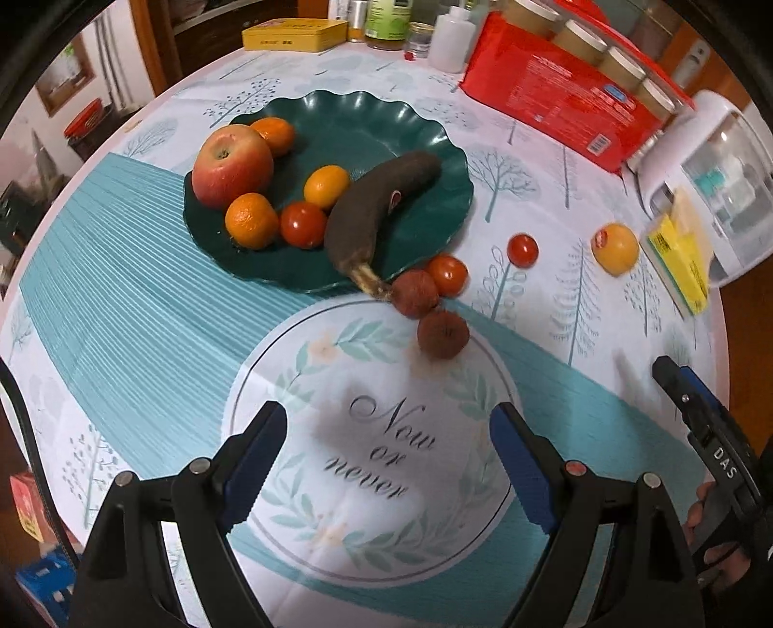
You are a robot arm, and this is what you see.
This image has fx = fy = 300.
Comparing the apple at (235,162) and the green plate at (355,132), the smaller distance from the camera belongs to the apple.
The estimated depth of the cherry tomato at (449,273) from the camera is 7.6 inches.
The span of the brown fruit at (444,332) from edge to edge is 1.3 inches.
